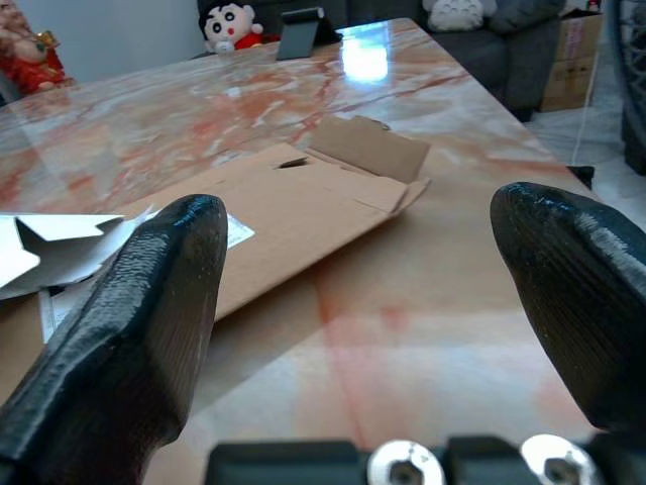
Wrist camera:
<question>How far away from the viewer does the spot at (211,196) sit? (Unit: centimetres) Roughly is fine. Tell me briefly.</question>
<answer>The estimated depth of the spot at (211,196) from the camera is 10cm.</answer>
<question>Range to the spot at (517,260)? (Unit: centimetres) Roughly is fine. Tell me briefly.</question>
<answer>The camera is separated from the spot at (517,260) by 9cm.</answer>
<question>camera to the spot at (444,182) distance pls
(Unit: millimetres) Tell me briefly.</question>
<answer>Along the camera's viewing axis, the spot at (444,182) is 232mm out.</answer>
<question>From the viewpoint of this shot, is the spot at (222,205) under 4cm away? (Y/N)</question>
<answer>N</answer>
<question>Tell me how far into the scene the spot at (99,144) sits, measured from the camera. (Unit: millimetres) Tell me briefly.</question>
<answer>From where the picture was taken, the spot at (99,144) is about 442mm away.</answer>
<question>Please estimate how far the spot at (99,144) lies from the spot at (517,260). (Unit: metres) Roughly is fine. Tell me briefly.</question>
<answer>From the spot at (99,144) to the spot at (517,260) it is 0.46m.</answer>
